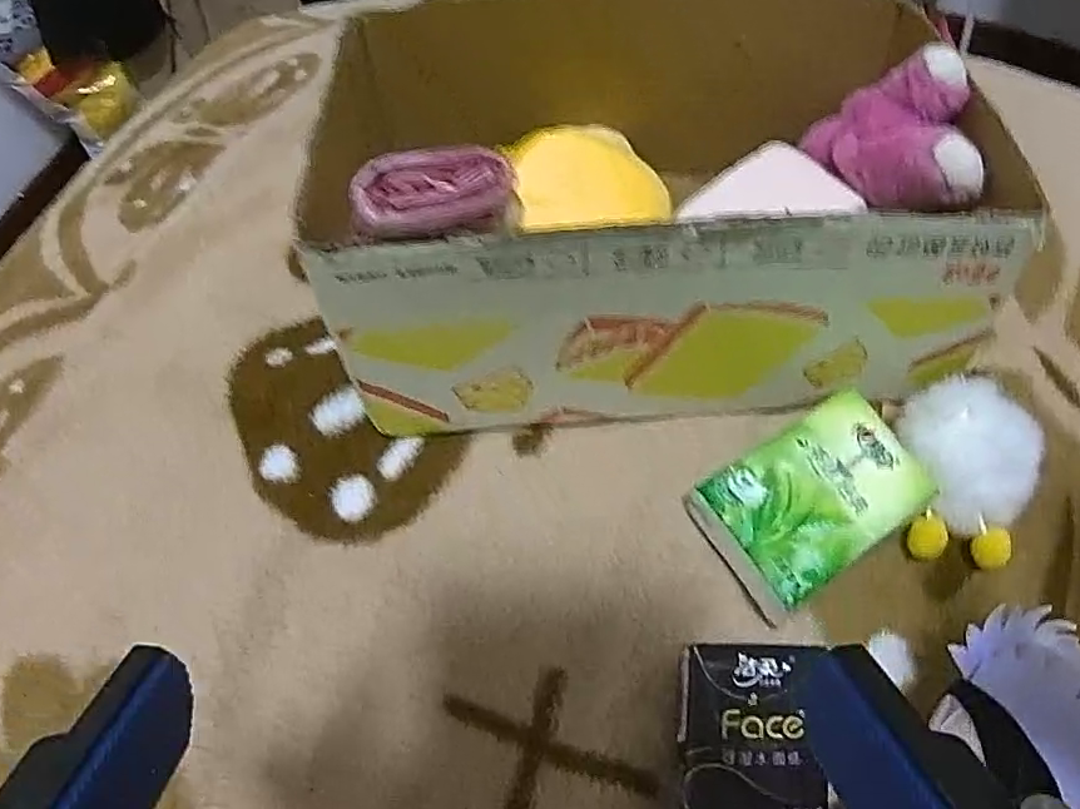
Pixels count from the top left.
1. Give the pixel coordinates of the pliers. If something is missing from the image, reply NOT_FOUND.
NOT_FOUND
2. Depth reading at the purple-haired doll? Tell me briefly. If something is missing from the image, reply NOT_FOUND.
Roughly 0.174 meters.
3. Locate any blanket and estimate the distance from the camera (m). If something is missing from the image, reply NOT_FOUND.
211,570, 0.282 meters
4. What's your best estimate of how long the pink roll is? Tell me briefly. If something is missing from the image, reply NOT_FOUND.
It comes to about 0.044 meters.
